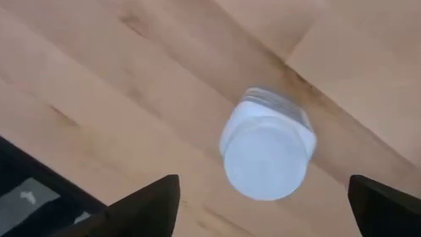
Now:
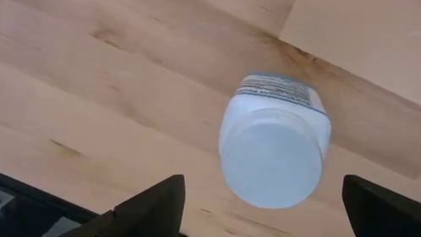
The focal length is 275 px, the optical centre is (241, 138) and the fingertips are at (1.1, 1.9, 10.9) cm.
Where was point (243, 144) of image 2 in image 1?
[249, 140]
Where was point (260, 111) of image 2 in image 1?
[266, 117]
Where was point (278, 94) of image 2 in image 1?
[279, 108]
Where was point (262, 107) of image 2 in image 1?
[267, 115]
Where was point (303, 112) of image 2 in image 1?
[299, 125]
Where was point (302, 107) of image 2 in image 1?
[297, 123]
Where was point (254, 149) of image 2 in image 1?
[257, 146]
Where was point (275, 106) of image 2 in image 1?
[277, 116]
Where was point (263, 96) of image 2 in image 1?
[267, 107]
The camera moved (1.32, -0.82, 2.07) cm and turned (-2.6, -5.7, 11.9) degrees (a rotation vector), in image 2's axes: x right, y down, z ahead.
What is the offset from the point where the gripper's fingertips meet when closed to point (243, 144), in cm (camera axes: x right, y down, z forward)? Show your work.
Match in image 1: (249, 140)
Lens distortion: small
Corrected for the turn = (249, 140) rotated by (2.6, 5.7, -11.9) degrees = (275, 123)
Disparity in x = 275 − 243 = 32 px
Pixels from centre = 275 − 241 = 34 px
Depth = (focal length × move right − pixels from centre × move ahead) ÷ disparity = (275 × 1.32 − 34 × 2.07) ÷ 32 = (363 − 70.38) ÷ 32 = 292.62 ÷ 32 = 9.1 cm
Right of the camera = (x − centre x) × depth ÷ focal length = (243 − 241) × 9.1 ÷ 275 = 0.1 cm
Down from the camera = (y − centre y) × depth ÷ focal length = (144 − 138) × 9.1 ÷ 275 = 0.2 cm
From the fingertips = (right, down, depth) − fingertips = (0.1, 0.2, 9.1) − (1.1, 1.9, 10.9) = (-1.0, -1.7, -1.8) cm
If I closed now, would that point be between the fingertips? no
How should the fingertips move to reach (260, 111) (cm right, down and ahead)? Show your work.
Match in image 1: (266, 117)
Lens distortion: small
Corrected for the turn = (266, 117) rotated by (2.6, 5.7, -11.9) degrees = (288, 96)
Disparity in x = 288 − 260 = 28 px
Pixels from centre = 288 − 241 = 47 px
Depth = (focal length × move right − pixels from centre × move ahead) ÷ disparity = (275 × 1.32 − 47 × 2.07) ÷ 28 = (363 − 97.29) ÷ 28 = 265.71 ÷ 28 = 9.5 cm
Right of the camera = (x − centre x) × depth ÷ focal length = (260 − 241) × 9.5 ÷ 275 = 0.7 cm
Down from the camera = (y − centre y) × depth ÷ focal length = (111 − 138) × 9.5 ÷ 275 = -0.9 cm
From the fingertips = (right, down, depth) − fingertips = (0.7, -0.9, 9.5) − (1.1, 1.9, 10.9) = (-0.4, -2.8, -1.4) cm
If I closed now, would that point be between the fingertips? no
